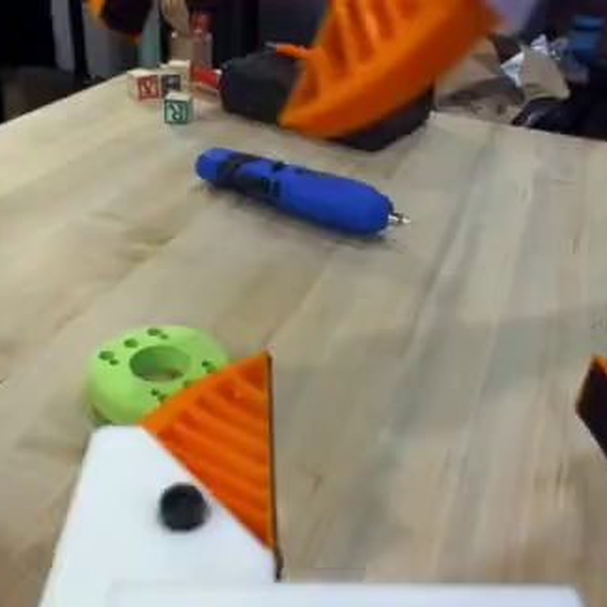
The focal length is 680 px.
Q1. would the blue screwdriver at pixel <327, 198> be more than 30 millimeters across
Reply YES or NO.
A1. YES

Q2. How long is the blue screwdriver at pixel <327, 198> in actual size? Roughly is fine.
A2. 216 millimeters

Q3. How far into the scene is the lime-green disc at pixel <150, 363>, counting from the camera? Roughly is fine.
A3. 433 millimeters

